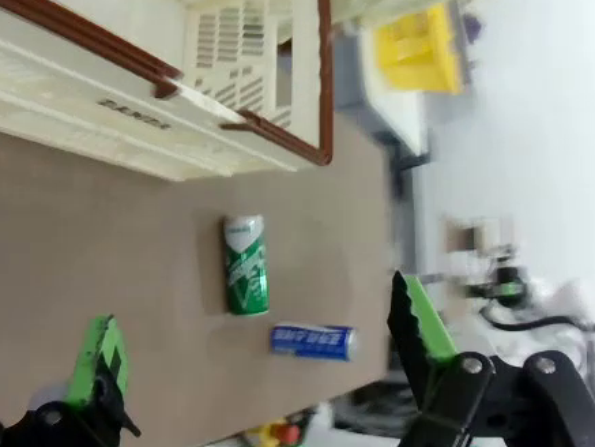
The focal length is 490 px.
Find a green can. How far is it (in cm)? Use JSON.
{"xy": [247, 263], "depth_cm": 63.6}
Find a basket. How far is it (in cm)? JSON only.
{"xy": [37, 96], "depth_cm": 32.3}
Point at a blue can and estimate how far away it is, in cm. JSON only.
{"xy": [315, 338], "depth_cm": 69.6}
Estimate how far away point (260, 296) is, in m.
0.644
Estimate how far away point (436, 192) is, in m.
4.317
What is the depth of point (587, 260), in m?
3.291
